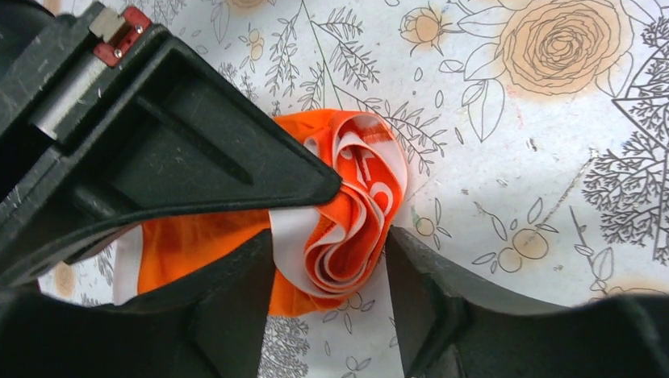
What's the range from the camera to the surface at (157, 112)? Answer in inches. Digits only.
4.6

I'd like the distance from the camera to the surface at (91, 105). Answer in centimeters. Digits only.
10.7

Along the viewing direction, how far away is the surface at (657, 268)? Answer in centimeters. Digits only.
11.7

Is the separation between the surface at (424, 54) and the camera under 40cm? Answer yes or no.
yes

